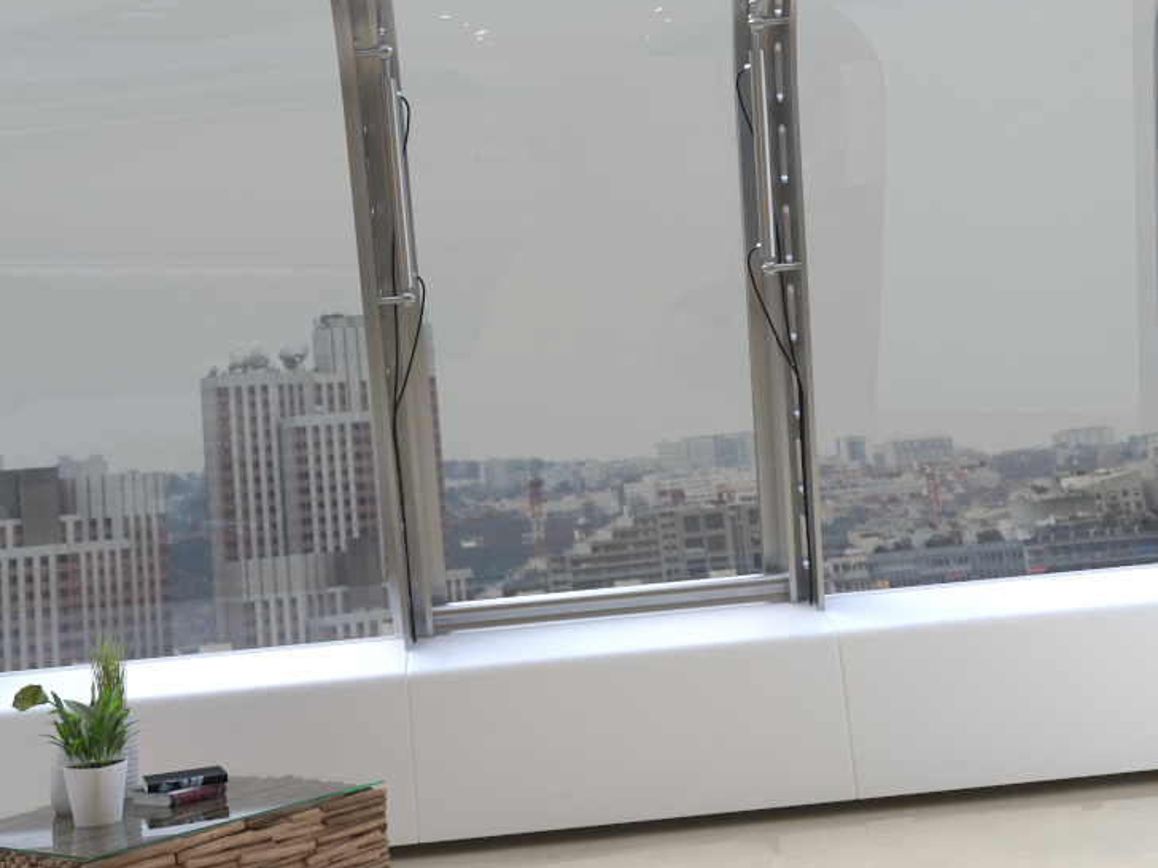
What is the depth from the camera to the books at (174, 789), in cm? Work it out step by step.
Edge pixels: (133, 795), (226, 782)
Physical span across the line of sight: about 26.8 cm
Span in the image = sqrt((226 - 133)^2 + (795 - 782)^2) = 94 px
Focal length: about 1410 px
Distance from the camera = focal length * physical span / span in the image = 1410 * 26.8 / 94 = 402.0 cm
